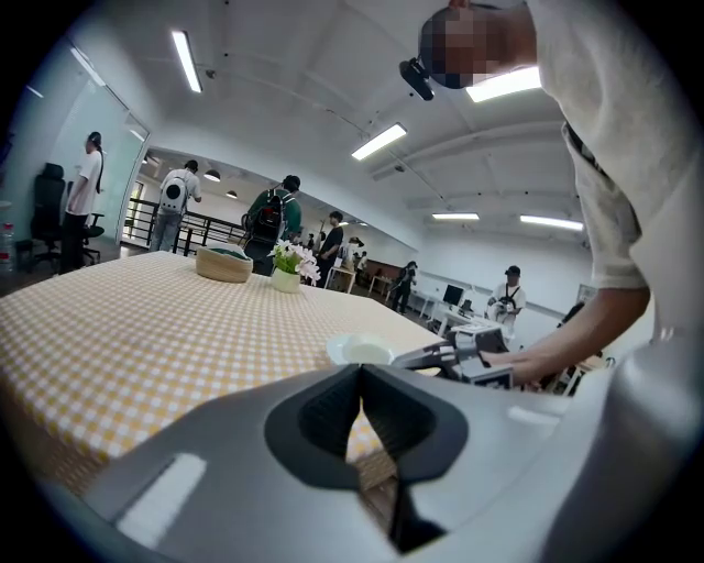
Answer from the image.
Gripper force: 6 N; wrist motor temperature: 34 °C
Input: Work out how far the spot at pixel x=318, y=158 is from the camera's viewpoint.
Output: The estimated depth of the spot at pixel x=318, y=158 from the camera is 322.3 cm.
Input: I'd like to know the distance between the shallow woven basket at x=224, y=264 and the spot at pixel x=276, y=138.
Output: The spot at pixel x=276, y=138 lies at a distance from the shallow woven basket at x=224, y=264 of about 391.9 cm.
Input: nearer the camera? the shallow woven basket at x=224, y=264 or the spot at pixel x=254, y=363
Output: Of the shallow woven basket at x=224, y=264 and the spot at pixel x=254, y=363, nearest the camera position is the spot at pixel x=254, y=363.
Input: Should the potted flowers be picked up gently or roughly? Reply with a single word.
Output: Gently
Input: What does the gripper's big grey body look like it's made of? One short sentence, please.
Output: It looks like it's made of smooth, slightly shiny plastic.
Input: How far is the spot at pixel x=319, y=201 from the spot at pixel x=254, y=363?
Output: distance from the spot at pixel x=319, y=201 to the spot at pixel x=254, y=363 is roughly 406.4 cm
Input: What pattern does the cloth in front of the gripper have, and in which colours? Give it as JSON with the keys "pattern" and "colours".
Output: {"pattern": "checked", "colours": ["yellow", "white"]}
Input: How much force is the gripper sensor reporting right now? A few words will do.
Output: It's reporting 6 N.
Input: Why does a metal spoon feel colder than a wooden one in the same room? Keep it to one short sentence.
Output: Metal conducts heat away from your hand faster than wood does.
